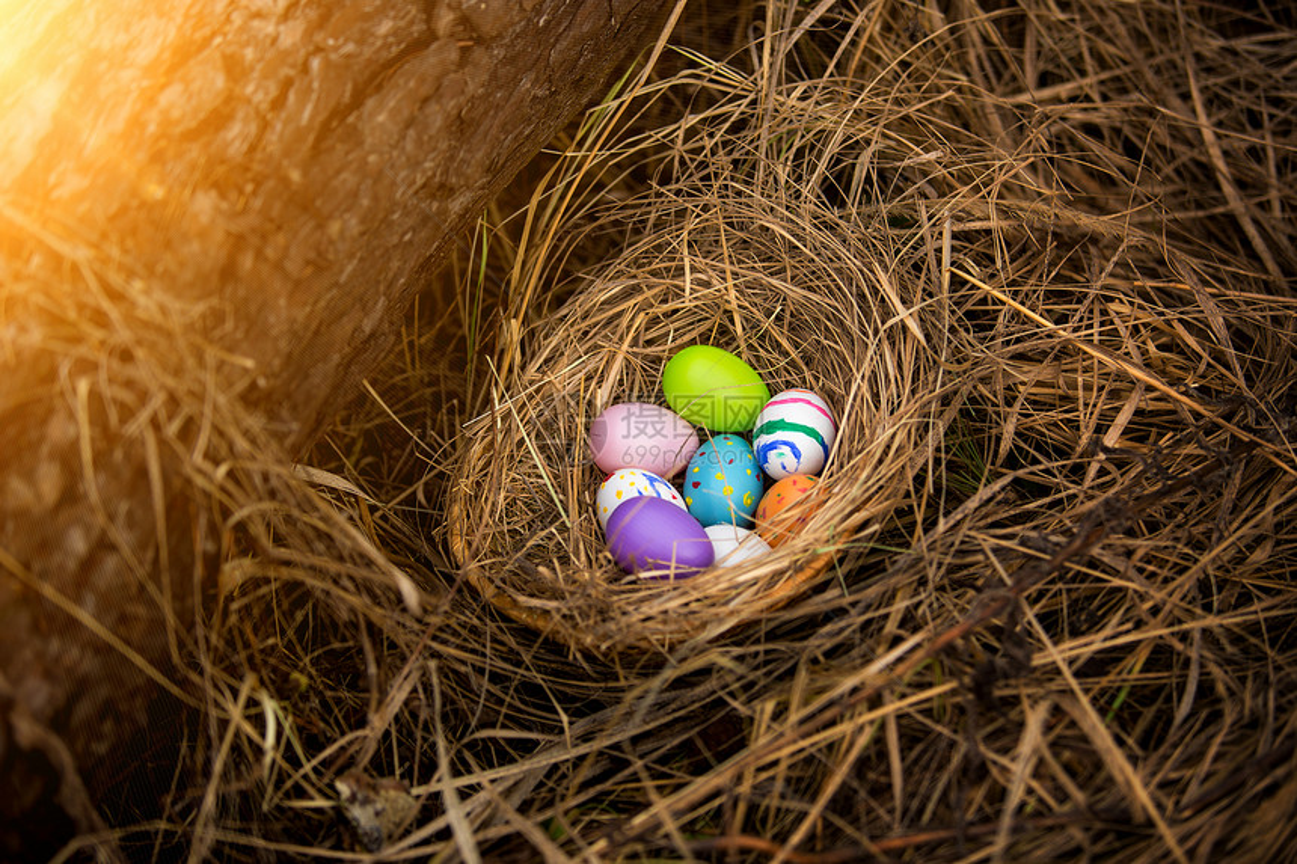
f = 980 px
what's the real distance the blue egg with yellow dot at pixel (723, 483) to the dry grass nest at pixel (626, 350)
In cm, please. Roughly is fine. 9 cm
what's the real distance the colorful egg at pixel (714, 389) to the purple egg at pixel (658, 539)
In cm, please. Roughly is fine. 10 cm
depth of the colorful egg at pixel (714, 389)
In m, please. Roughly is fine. 0.51 m
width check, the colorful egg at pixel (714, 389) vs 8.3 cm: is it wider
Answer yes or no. no
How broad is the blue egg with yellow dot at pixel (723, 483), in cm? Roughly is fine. 4 cm
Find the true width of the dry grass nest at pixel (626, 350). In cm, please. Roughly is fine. 26 cm
